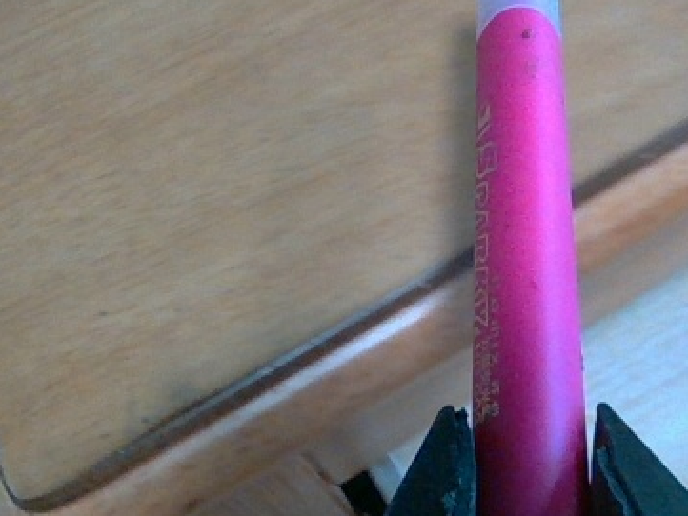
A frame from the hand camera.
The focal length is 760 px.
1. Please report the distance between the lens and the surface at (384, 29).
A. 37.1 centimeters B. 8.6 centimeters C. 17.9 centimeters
C.
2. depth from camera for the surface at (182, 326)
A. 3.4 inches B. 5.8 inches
B.
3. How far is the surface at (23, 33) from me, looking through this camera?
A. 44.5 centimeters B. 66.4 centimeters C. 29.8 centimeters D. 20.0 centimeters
D.
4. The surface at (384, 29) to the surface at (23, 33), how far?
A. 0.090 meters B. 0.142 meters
A.
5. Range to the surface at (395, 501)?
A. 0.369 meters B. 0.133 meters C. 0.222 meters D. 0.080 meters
D.
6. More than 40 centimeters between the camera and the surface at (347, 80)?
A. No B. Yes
A.
